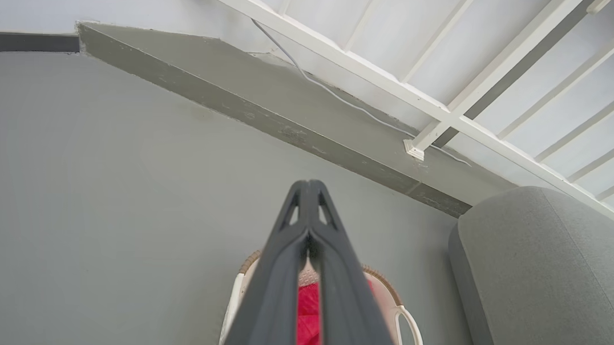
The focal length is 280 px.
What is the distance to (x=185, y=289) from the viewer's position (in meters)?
0.454

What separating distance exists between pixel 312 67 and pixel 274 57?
15.5 cm

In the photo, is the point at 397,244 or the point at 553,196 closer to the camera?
the point at 553,196

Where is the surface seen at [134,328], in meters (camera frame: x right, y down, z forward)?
(-0.253, 0.230, 0.391)

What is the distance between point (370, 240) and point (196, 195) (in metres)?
0.437

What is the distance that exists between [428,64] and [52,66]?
3.556 ft

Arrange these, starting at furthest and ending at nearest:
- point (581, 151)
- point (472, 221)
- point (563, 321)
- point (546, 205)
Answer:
point (581, 151), point (472, 221), point (546, 205), point (563, 321)

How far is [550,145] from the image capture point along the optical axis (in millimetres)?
963

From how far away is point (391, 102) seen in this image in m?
1.092

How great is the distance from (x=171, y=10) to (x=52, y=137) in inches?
17.24

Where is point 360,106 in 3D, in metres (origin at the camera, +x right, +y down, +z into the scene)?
(0.194, -0.242, 1.024)

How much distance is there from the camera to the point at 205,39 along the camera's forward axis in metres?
0.818

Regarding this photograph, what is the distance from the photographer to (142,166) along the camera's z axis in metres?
0.556

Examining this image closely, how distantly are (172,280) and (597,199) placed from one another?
1.433 metres

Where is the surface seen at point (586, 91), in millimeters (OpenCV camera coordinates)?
(861, -249, 845)

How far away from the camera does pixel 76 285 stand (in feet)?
1.273

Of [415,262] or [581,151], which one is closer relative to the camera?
[415,262]

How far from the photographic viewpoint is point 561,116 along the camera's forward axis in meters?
0.905

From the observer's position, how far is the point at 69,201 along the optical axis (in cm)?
45.1

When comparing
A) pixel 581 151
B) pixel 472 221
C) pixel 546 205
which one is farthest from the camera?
pixel 581 151

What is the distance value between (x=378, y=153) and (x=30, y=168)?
0.814m

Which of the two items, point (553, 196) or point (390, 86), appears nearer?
point (553, 196)

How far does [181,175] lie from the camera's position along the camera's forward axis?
0.583 m
